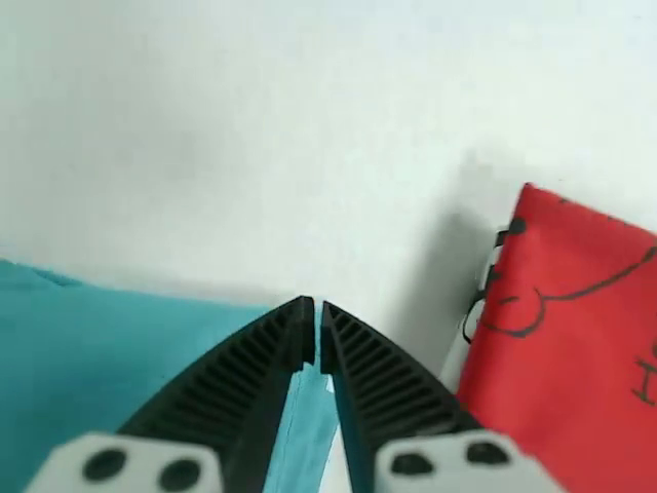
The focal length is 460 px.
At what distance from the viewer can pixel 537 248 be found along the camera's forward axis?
18.5 cm

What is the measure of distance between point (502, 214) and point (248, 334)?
0.535 ft

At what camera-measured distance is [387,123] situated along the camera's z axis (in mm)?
227

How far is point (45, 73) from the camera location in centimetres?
21.4

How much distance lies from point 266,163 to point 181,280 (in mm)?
69

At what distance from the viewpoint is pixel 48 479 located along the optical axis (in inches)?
2.69

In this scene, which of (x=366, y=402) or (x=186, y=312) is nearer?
(x=366, y=402)

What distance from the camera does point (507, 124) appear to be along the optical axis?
9.14 inches

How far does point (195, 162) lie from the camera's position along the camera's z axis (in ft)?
0.722

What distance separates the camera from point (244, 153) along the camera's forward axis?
0.222 m

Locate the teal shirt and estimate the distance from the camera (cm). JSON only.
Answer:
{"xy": [103, 348], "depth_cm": 20.9}

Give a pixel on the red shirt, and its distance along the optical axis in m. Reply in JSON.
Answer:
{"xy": [575, 339], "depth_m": 0.181}

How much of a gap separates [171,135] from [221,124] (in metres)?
0.023

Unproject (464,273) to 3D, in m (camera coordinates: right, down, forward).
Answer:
(0.063, 0.013, 0.230)

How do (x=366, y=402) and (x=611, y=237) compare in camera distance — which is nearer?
(x=366, y=402)

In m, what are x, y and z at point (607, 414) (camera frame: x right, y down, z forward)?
(0.104, 0.065, 0.180)

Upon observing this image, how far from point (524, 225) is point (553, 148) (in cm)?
7.0

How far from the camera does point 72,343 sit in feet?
0.682

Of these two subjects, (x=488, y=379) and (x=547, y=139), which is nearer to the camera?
(x=488, y=379)
